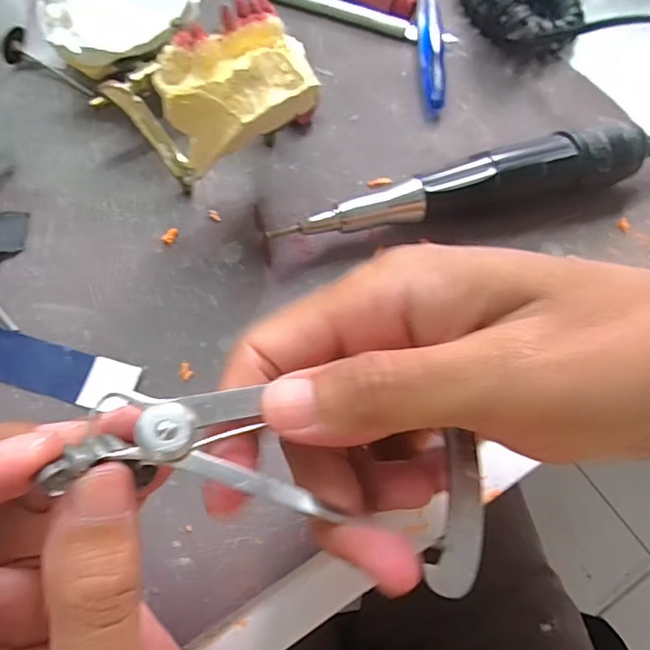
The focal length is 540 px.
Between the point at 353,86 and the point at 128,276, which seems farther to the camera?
the point at 353,86

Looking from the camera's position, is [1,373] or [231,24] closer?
[231,24]

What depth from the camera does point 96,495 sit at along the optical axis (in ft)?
0.37

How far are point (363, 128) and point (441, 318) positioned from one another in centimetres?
17.5

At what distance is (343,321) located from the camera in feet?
0.45

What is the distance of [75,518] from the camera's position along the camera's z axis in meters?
0.11

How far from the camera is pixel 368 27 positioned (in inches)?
11.94

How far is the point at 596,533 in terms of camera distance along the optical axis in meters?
1.04

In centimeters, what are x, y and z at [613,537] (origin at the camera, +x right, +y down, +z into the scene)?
(53.9, 40.1, 101.4)

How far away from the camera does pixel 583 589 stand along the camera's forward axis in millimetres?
916

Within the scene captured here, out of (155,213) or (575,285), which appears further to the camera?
(155,213)

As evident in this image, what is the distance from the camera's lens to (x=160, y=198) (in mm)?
247

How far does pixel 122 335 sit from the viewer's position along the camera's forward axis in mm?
217

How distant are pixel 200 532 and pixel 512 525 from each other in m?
0.36

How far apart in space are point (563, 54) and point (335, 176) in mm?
148

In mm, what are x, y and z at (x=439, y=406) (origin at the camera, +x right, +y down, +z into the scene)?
(25, 18, 117)

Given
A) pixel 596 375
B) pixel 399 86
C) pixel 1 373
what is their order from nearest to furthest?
1. pixel 596 375
2. pixel 1 373
3. pixel 399 86

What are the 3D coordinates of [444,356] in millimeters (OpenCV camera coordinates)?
(26, 7, 119)

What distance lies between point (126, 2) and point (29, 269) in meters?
0.13

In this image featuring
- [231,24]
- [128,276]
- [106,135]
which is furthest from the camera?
[106,135]

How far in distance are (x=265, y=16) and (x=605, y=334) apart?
0.15 meters

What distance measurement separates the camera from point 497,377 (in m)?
0.11

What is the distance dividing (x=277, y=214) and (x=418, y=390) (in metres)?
0.15
